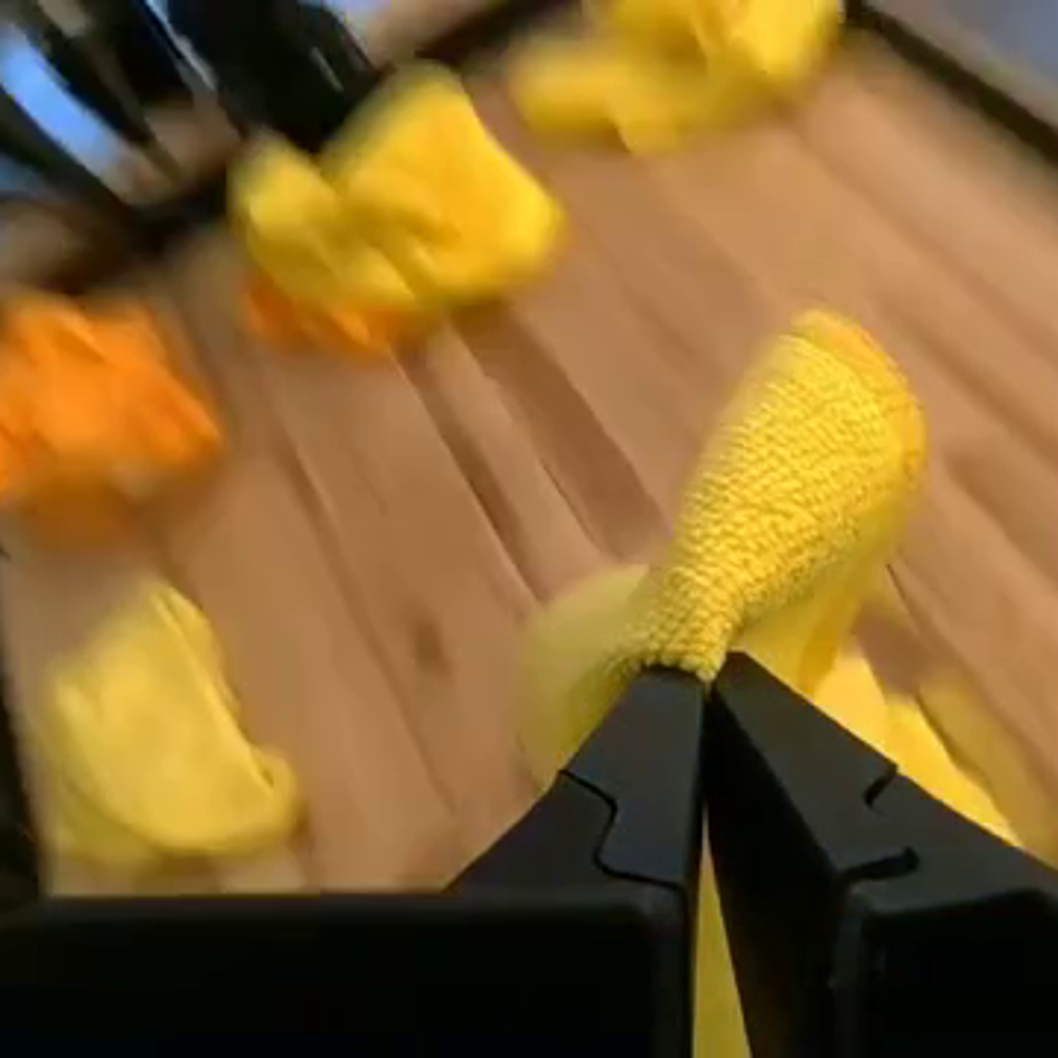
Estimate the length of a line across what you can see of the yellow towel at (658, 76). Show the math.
True size ≈ 22.9 cm
Opposite edges: (512, 76), (806, 76)
Size in the image = 806 − 512 = 294 px
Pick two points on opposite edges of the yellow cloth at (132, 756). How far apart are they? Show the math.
True size ≈ 11.6 cm
Opposite edges: (47, 804), (234, 700)
Size in the image = √((234 − 47)² + (804 − 700)²) = 214 px
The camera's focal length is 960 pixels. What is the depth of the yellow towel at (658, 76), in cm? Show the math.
Depth = focal length × true size ÷ size in the image = 960 × 22.9 ÷ 294 = 74.8 cm
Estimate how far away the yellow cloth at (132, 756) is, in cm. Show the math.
Depth = focal length × true size ÷ size in the image = 960 × 11.6 ÷ 214 = 52.0 cm
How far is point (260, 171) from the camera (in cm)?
65.7
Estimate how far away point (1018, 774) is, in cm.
43.5
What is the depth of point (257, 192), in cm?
64.8
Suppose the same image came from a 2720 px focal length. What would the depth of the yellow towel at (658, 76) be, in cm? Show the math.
Depth = focal length × true size ÷ size in the image = 2720 × 22.9 ÷ 294 = 211.9 cm
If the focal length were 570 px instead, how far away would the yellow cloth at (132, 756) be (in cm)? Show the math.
Depth = focal length × true size ÷ size in the image = 570 × 11.6 ÷ 214 = 30.9 cm
